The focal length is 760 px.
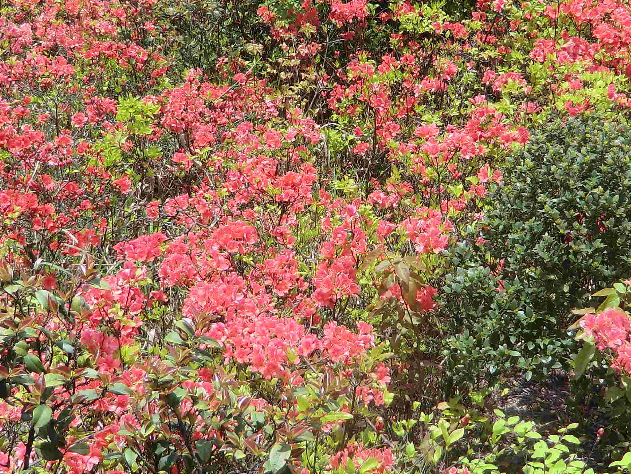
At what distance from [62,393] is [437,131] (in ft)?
9.54

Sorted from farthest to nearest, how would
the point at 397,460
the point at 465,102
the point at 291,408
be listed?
the point at 465,102 → the point at 397,460 → the point at 291,408

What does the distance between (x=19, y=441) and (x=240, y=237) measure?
1.40 metres

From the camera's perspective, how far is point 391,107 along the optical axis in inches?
215

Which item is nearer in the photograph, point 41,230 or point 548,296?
point 548,296

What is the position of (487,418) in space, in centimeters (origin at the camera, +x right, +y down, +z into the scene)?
(82, 85, 364)

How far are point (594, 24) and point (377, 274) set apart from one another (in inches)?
114

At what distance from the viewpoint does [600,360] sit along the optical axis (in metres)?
3.25

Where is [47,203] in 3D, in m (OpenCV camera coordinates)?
(-1.66, -0.22, 4.82)

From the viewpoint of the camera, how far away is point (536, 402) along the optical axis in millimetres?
4068

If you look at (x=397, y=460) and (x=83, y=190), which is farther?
(x=83, y=190)

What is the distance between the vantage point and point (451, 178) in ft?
15.2

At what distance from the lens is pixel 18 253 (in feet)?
13.7

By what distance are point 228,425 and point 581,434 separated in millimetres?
2052

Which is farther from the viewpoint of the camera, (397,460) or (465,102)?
(465,102)

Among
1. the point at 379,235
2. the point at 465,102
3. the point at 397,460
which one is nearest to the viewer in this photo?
the point at 397,460

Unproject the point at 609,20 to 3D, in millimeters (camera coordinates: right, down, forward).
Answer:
(2181, -1595, 5363)

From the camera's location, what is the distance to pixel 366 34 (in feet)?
20.4

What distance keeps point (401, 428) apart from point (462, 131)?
201cm

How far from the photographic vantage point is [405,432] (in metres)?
3.29

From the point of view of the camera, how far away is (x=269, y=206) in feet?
15.2

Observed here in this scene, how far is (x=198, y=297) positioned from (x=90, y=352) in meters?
0.76

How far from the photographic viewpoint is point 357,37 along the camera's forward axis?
20.6ft
